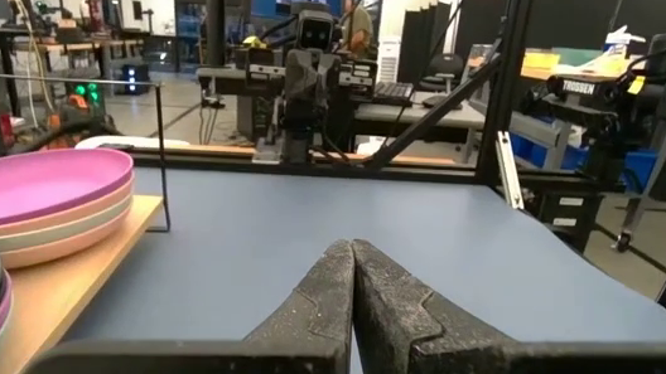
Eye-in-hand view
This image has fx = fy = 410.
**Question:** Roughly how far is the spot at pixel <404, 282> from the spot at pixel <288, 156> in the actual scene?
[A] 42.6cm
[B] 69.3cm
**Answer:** B

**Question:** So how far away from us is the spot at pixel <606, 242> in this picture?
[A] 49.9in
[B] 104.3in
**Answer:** B

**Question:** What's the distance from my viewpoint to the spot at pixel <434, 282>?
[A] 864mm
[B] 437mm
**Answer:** B

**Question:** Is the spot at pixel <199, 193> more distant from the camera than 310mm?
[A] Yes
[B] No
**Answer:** A

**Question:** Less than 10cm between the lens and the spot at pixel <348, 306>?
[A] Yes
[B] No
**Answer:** A

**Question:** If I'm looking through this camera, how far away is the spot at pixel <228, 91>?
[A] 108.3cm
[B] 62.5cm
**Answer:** A

